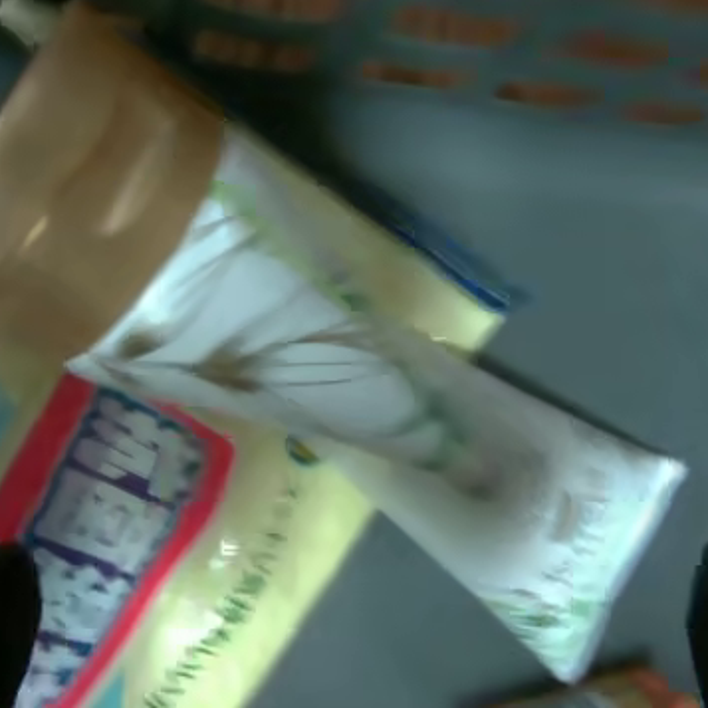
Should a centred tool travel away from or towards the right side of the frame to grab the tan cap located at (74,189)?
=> away from
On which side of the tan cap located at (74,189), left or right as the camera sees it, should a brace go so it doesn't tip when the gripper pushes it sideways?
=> left
